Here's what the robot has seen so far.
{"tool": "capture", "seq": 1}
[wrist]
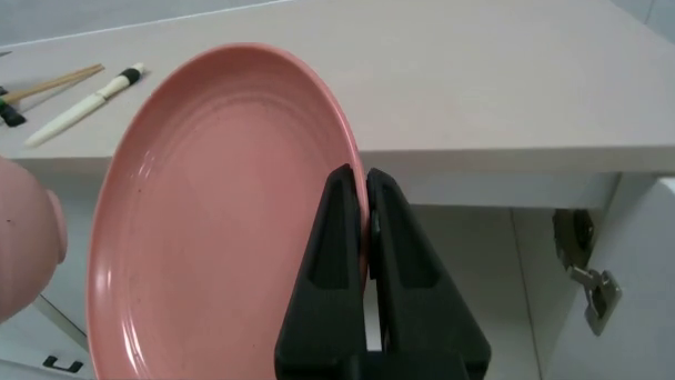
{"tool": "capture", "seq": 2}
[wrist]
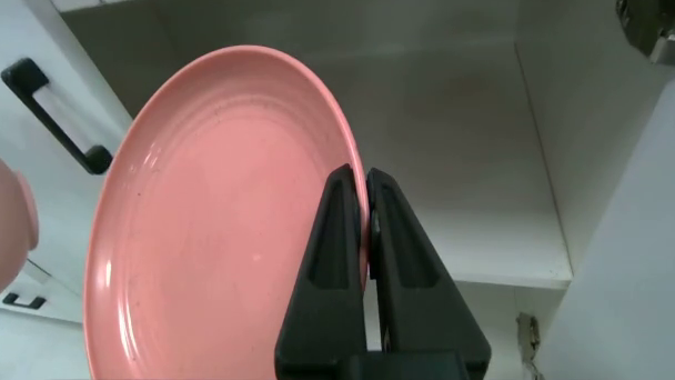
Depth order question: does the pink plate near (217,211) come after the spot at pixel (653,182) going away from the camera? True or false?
False

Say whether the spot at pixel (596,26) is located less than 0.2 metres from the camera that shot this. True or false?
False

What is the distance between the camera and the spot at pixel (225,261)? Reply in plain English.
0.162 metres or so.

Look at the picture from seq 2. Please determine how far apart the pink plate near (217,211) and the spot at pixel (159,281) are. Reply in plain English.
Around 0.050 metres, point to point.

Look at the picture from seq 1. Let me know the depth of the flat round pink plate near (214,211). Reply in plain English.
I'd say 0.169 metres.

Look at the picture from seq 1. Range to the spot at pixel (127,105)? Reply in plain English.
Close to 0.390 metres.

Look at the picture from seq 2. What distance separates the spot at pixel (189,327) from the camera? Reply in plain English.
The depth is 0.166 metres.

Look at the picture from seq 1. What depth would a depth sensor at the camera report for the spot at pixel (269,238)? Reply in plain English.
Looks like 0.150 metres.

